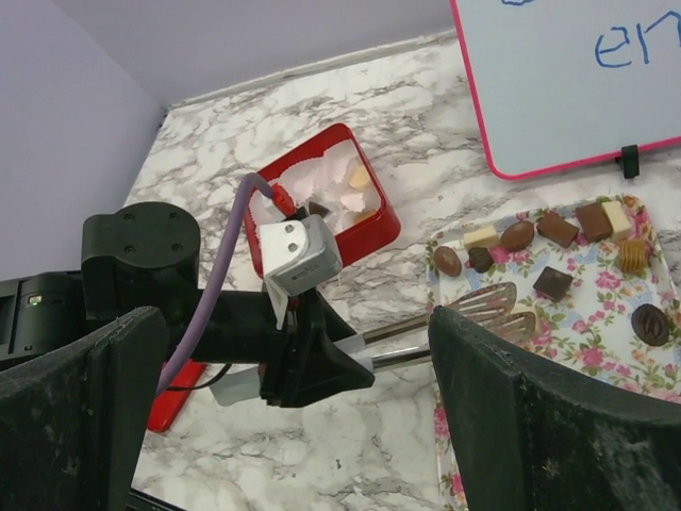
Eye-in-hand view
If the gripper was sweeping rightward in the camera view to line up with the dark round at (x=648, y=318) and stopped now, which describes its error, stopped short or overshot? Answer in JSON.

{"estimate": "stopped short"}

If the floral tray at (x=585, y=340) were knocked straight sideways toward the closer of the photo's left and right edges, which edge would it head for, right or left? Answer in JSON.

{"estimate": "right"}

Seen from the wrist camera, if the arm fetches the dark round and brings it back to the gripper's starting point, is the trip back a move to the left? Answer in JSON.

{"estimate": "yes"}

